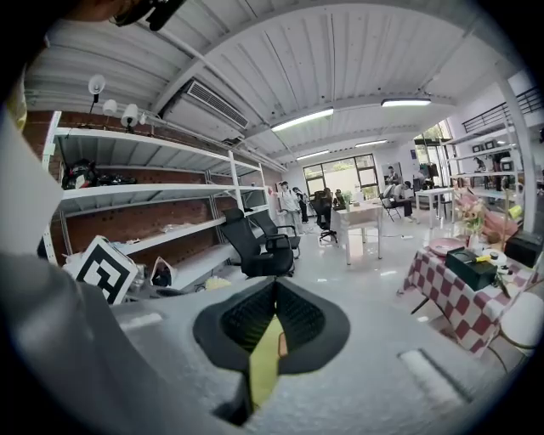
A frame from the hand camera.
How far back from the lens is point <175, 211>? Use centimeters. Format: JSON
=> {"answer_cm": 152.6}
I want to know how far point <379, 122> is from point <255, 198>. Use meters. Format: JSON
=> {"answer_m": 4.434}
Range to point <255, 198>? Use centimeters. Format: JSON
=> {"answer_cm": 291.5}
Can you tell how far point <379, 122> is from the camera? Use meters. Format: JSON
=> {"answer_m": 2.823}
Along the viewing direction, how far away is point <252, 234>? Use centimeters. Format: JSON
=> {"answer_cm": 173.8}
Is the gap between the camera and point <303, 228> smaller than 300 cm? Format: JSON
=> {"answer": false}
